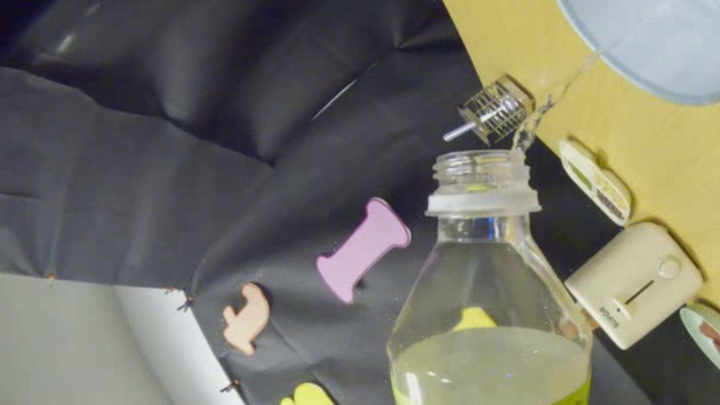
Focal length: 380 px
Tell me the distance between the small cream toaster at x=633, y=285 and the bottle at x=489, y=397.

43.3 centimetres

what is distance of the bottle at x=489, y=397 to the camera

7.6 centimetres

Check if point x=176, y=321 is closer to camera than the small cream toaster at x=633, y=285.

no

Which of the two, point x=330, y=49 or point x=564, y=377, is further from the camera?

point x=330, y=49

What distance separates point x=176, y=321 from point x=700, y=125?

193.8 centimetres

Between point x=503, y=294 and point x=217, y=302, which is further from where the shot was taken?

point x=217, y=302

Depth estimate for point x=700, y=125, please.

21.2 centimetres

